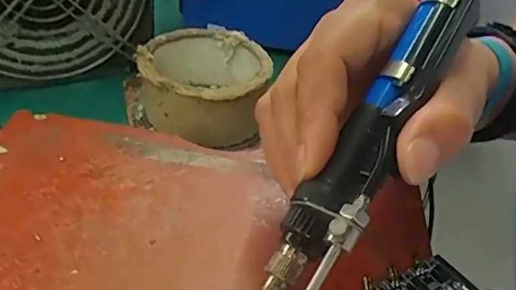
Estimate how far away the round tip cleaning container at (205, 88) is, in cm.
35.0
